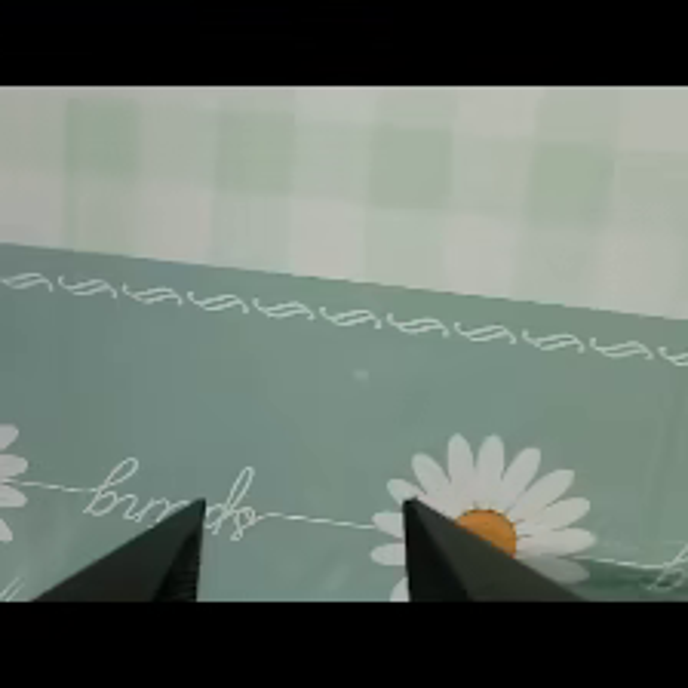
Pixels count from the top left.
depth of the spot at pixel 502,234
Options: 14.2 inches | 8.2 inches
14.2 inches
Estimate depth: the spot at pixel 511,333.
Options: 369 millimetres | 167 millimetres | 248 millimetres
369 millimetres
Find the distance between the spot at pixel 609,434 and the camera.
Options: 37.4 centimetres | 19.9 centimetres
37.4 centimetres
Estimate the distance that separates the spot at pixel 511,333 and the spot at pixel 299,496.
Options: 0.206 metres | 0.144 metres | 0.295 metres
0.144 metres
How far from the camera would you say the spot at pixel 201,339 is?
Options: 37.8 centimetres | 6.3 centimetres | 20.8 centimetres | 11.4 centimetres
37.8 centimetres
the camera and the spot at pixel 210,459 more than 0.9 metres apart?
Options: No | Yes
No
